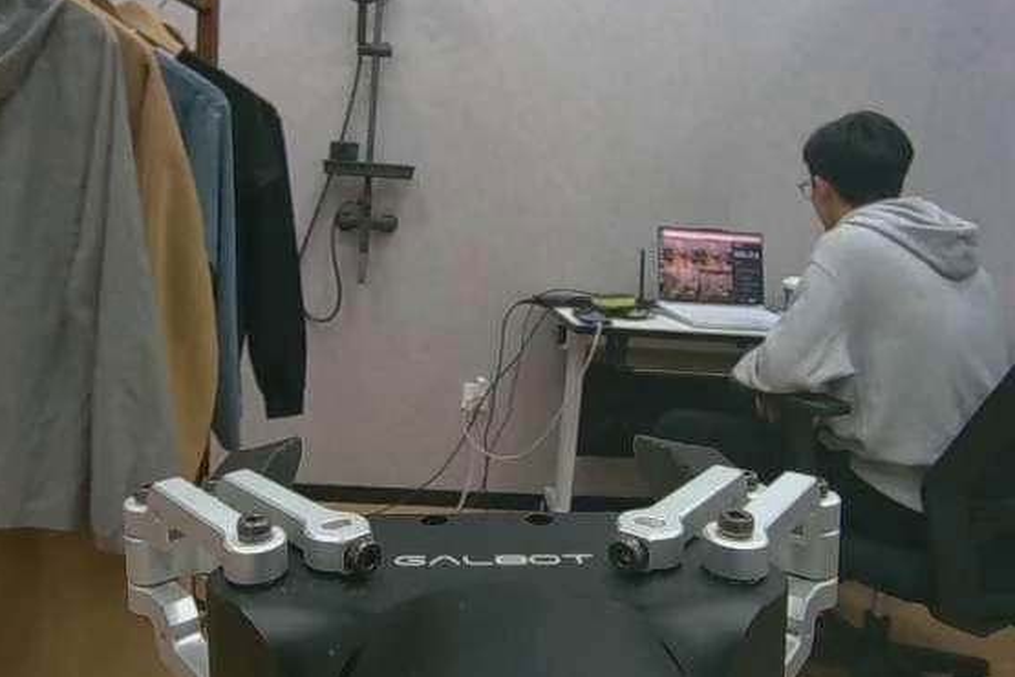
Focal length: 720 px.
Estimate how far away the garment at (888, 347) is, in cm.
137.2
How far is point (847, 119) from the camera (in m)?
1.517
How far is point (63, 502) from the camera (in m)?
0.886
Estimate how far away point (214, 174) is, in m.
1.191
